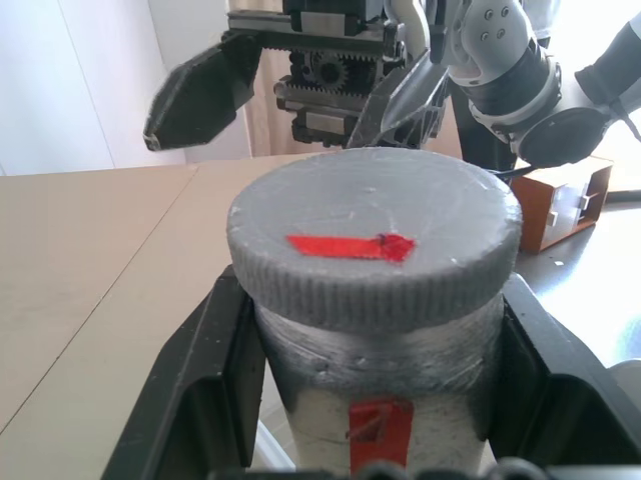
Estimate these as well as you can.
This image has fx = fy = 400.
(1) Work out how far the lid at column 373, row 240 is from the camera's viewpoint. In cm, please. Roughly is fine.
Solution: 6 cm, roughly.
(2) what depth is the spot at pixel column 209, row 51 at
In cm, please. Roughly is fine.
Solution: The depth is 15 cm.
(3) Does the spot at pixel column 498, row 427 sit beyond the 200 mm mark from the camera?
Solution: no
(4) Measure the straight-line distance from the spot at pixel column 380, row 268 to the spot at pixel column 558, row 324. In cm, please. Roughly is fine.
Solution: Approximately 4 cm.
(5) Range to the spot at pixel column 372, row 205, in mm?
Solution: Around 67 mm.
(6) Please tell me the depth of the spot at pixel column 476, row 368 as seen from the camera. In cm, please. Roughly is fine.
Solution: About 6 cm from the camera.
